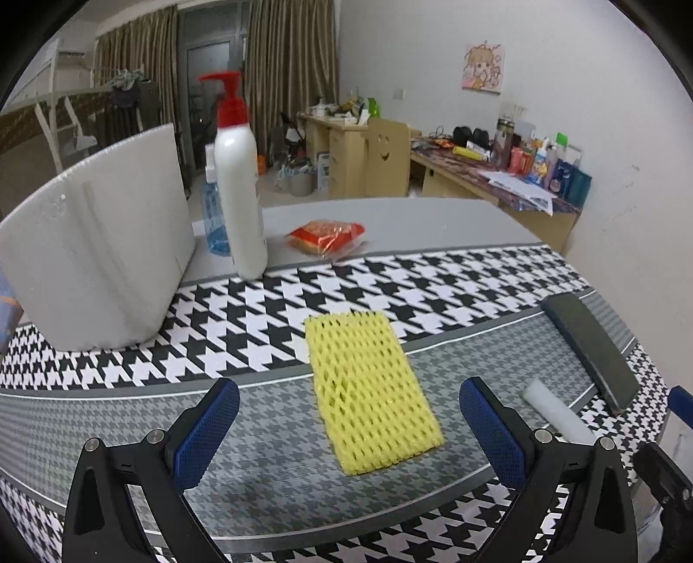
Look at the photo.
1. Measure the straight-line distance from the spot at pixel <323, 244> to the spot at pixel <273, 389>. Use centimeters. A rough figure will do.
Somewhere around 16 cm.
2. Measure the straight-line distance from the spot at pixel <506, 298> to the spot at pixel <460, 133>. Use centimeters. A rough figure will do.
Somewhere around 109 cm.
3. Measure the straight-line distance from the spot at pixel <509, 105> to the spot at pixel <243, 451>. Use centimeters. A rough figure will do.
Somewhere around 148 cm.
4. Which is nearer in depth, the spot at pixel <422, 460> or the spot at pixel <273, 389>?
The spot at pixel <422, 460>, it seems.
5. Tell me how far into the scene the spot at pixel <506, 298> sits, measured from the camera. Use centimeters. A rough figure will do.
Close to 26 cm.
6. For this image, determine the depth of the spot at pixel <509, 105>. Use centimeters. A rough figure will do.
That's 83 cm.
